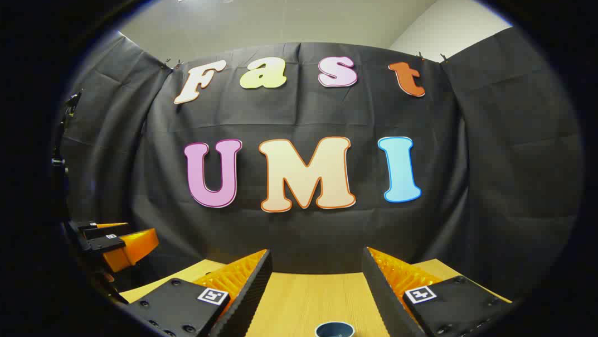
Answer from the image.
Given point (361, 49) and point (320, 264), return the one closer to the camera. point (320, 264)
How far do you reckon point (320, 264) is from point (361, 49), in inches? 50
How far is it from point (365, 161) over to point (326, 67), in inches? 23
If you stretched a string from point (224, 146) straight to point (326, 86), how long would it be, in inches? 21
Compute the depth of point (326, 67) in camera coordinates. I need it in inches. 30
